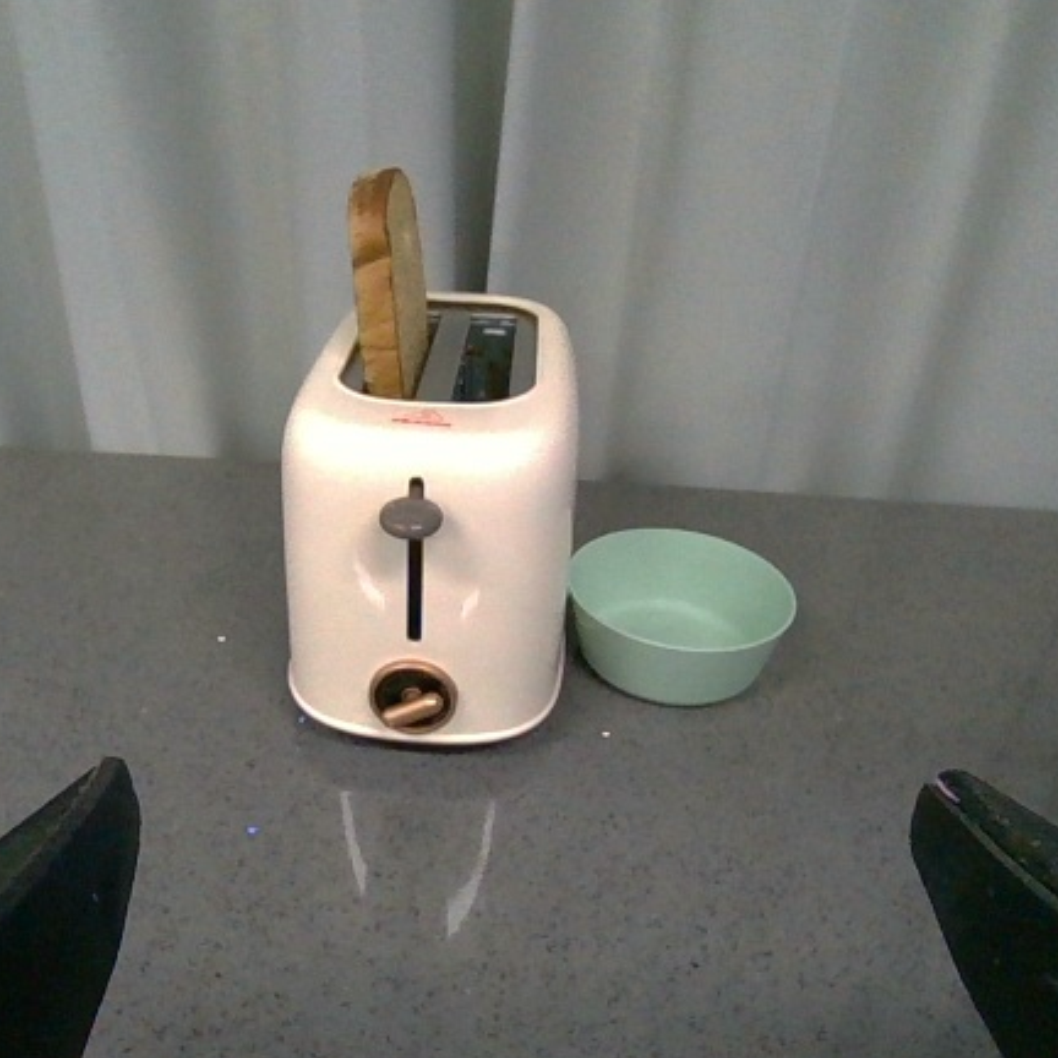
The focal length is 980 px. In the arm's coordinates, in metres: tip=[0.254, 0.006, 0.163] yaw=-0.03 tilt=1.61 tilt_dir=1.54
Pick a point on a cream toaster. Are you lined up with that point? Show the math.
Cream toaster: at (432, 535)
Spot straight below the gripper: below the picture
Error right in the picture ≈ -0.004 m
Error up in the picture ≈ 0.262 m
Picture right, in the arm's axes = (cos(yaw), sin(yaw)) = (cos(-0.03), sin(-0.03)) = (1.000, -0.030)
Picture up, in the arm's axes = (-sin(yaw), cos(yaw)) = (0.030, 1.000)
Move = error right × picture right + error up × picture up = -0.004 × (1.000, -0.030) + 0.262 × (0.030, 1.000) = (0.004, 0.262) m
New position = tip + move = (0.254, 0.006) + (0.004, 0.262) = (0.258, 0.268) m
Distance to move = √(0.004² + 0.262²) = 0.262 m
Lined up (within 0.02 m)? 0.262 ≥ 0.02, so no
